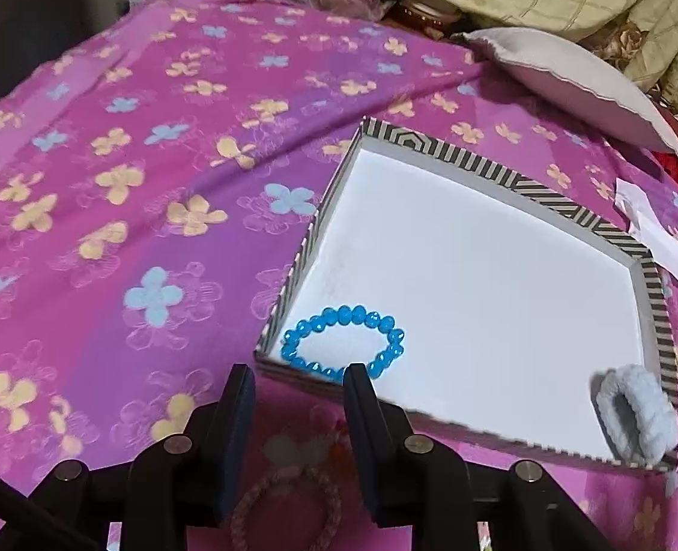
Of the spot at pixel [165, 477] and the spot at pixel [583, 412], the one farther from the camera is the spot at pixel [583, 412].
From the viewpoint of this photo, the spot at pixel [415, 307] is 243 millimeters away.
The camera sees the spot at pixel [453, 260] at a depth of 272 millimeters.
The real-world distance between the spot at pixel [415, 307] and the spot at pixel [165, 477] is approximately 202 millimeters.
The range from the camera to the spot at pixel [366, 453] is 82 millimeters.
